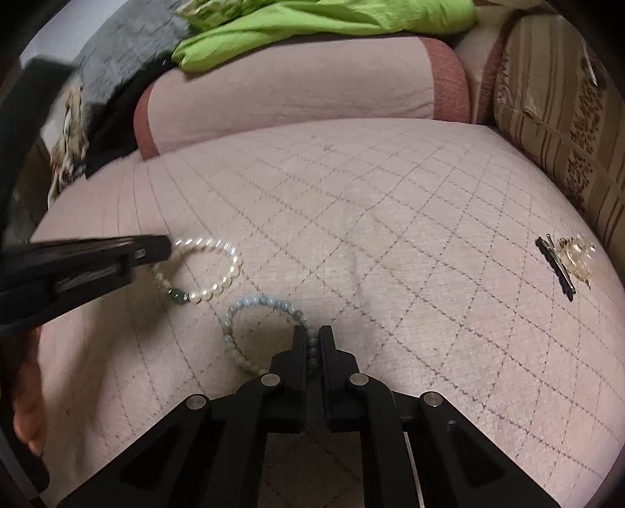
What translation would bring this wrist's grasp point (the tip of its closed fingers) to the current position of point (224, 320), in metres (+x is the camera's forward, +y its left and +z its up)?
(0.018, 0.055, 0.004)

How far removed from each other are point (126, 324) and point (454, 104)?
2.020ft

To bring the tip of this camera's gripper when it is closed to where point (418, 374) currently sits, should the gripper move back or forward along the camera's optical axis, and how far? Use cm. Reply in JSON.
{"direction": "back", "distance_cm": 2.3}

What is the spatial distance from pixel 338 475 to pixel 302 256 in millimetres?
140

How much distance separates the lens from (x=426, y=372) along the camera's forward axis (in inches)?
4.18

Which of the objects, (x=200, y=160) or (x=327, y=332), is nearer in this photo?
(x=327, y=332)

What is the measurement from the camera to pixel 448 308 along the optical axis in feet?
0.414

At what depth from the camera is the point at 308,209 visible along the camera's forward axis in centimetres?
20.2

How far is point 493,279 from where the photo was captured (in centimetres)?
13.0

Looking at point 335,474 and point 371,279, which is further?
point 371,279

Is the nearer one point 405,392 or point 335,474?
point 335,474

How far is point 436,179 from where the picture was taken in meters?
0.208

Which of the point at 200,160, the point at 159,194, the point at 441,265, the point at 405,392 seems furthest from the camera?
the point at 200,160

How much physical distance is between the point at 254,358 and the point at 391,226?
0.443 feet

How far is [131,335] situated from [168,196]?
0.198 m

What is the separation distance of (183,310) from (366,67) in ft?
1.566

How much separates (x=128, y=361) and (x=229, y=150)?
0.323 metres

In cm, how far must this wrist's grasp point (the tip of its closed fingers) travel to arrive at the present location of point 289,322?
1.7

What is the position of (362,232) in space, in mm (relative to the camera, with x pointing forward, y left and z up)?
(175, -41, 28)

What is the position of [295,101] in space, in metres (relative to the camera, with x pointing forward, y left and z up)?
(0.376, 0.025, 0.320)

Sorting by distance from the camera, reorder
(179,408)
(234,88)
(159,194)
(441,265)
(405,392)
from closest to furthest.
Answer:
1. (179,408)
2. (405,392)
3. (441,265)
4. (159,194)
5. (234,88)

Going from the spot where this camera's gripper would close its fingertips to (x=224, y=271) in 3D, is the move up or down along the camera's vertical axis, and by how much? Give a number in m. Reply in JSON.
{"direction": "up", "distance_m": 0.035}

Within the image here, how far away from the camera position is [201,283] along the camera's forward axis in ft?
0.558

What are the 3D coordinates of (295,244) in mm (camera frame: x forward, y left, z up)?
(179, 10, 19)

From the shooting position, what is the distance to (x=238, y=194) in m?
0.238

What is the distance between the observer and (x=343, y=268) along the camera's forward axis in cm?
15.8

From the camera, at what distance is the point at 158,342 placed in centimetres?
14.1
